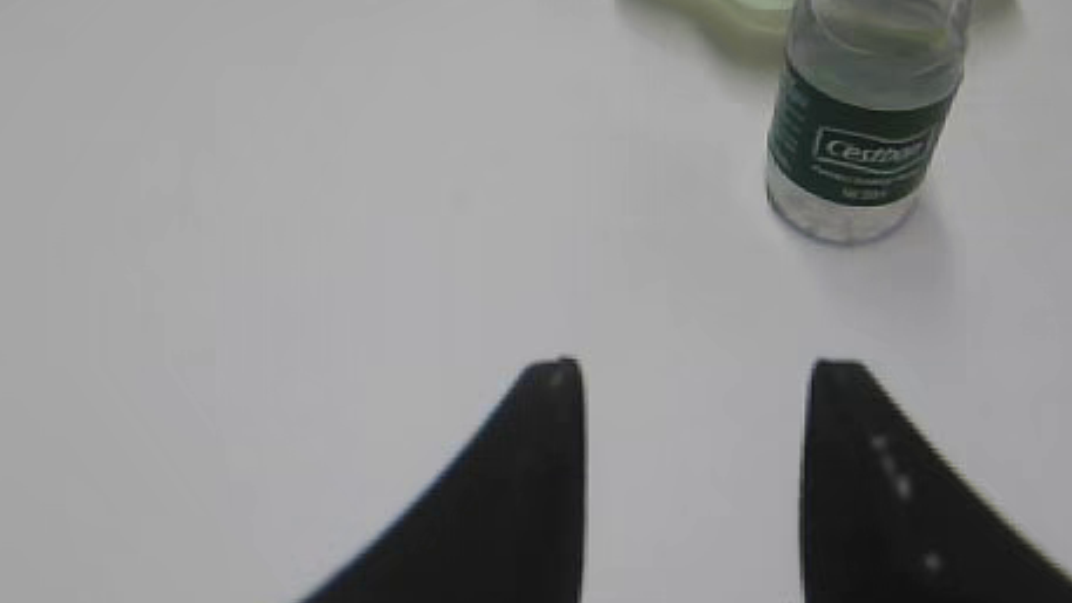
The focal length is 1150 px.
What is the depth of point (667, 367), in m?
0.405
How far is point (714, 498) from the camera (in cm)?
37.3
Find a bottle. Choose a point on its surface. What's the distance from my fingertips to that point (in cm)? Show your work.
Where the fingertips would meet: at (687, 439), depth ≈ 12.0 cm
Bottle: at (878, 36), depth ≈ 37.3 cm
Ahead = object depth - fingertip depth = 37.3 - 12.0 = 25.3 cm
Right of the fingertips ≈ 6.6 cm
Down from the fingertips ≈ -6.4 cm
Straight-line distance = sqrt(ahead^2 + right^2 + down^2) = sqrt(25.3^2 + 6.6^2 + (-6.4)^2) = 26.9 cm
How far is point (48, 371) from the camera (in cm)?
38.5
